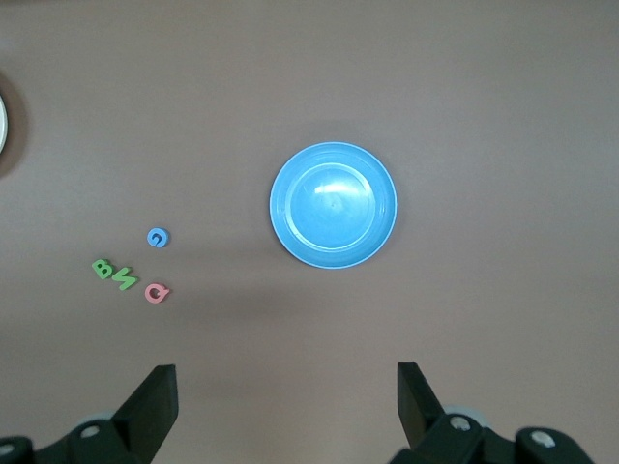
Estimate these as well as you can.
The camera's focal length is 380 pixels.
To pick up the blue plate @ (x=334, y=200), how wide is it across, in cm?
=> Somewhere near 19.6 centimetres.
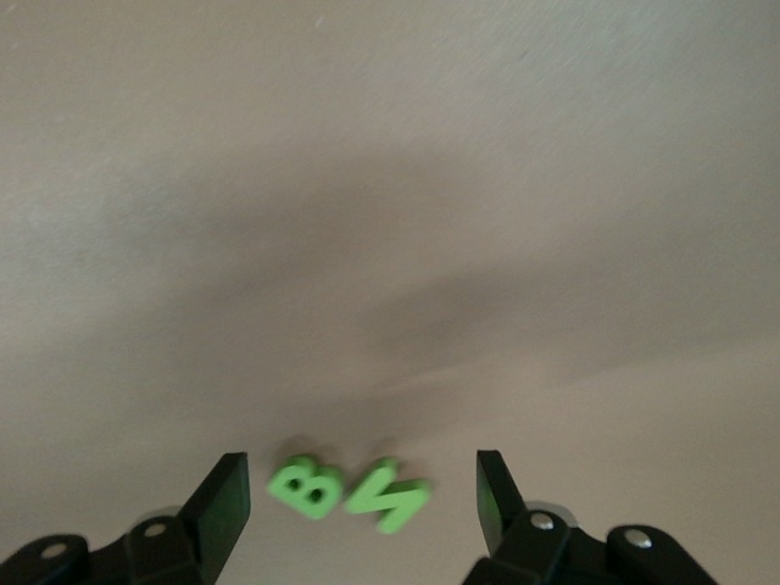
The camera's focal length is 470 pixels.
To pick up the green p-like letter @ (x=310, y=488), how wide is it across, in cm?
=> Somewhere near 3.1 centimetres.
